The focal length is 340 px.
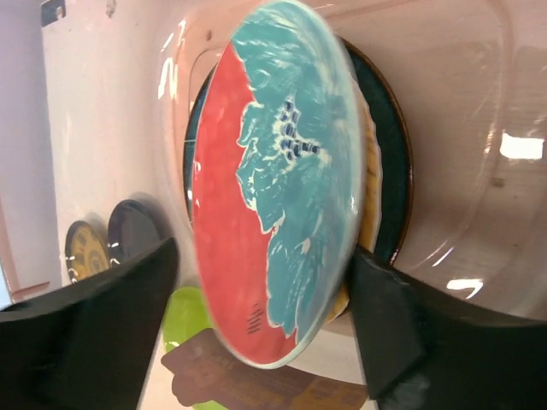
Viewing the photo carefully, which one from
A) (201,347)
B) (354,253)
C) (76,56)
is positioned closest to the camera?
(354,253)

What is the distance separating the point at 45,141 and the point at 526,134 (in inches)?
29.52

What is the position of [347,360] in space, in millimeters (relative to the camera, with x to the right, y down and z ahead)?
(56, 113, 252)

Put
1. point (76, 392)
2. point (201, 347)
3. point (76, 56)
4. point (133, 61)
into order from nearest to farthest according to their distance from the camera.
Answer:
point (76, 392), point (201, 347), point (133, 61), point (76, 56)

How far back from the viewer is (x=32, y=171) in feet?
2.099

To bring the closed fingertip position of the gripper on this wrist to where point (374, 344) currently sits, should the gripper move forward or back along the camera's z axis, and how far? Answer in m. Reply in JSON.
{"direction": "back", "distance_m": 0.046}

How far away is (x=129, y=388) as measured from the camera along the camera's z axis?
0.099m

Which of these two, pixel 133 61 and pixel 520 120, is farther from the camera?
pixel 133 61

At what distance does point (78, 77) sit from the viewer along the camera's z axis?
1.666ft

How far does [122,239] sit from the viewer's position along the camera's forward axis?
0.445 m

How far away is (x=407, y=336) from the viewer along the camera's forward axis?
79 mm

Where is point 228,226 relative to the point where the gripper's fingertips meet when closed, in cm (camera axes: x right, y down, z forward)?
(-2.4, -0.5, 7.6)

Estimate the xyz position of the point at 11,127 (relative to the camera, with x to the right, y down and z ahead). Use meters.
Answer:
(-0.478, -0.150, 0.603)

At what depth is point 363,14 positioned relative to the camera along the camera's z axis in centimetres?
21.1

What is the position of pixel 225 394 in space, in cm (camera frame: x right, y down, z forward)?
(-3.1, 11.7, 21.1)

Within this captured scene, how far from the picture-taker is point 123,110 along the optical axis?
42.8 cm

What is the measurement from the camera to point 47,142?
639mm

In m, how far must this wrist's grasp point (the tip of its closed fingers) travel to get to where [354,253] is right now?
0.042

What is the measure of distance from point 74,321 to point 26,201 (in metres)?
0.722

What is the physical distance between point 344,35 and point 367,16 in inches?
0.68

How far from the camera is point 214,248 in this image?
0.237 meters

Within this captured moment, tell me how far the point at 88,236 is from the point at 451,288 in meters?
0.530

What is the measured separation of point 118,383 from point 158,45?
0.360m

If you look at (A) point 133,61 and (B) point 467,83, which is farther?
(A) point 133,61

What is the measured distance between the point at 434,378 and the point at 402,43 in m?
0.192

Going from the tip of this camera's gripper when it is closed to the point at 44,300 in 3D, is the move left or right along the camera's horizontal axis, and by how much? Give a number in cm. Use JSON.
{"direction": "left", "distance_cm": 4.9}
